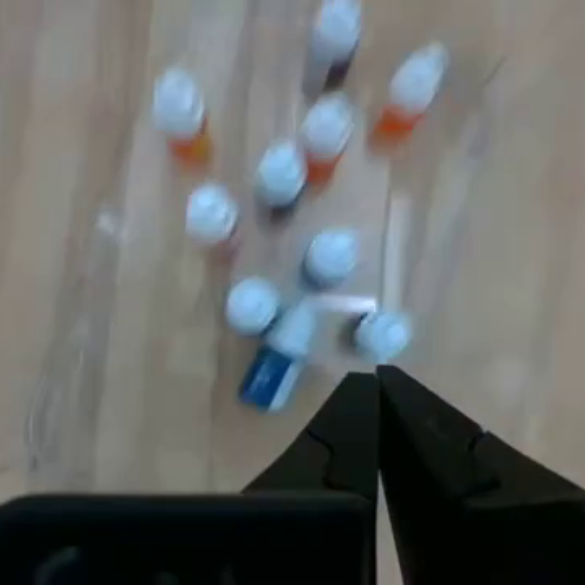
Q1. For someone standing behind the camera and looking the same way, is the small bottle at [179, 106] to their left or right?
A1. left

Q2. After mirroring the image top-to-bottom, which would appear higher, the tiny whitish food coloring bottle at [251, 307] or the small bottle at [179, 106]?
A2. the tiny whitish food coloring bottle

